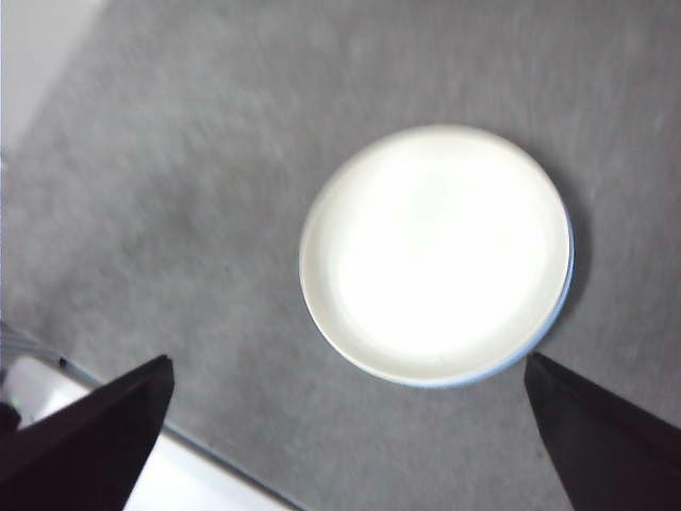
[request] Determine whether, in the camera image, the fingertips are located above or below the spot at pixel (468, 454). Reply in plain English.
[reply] The fingertips appear above the spot at pixel (468, 454) in the camera image.
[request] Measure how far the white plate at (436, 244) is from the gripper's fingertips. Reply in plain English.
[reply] The fingertips are 27.6 centimetres from the white plate.
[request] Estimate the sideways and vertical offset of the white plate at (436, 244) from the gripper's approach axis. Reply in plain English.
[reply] The gripper should go 7.1 centimetres right and 6.1 centimetres down.
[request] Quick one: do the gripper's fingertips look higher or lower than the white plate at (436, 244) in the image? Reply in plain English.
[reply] In the image, the gripper's fingertips appear lower than the white plate at (436, 244).
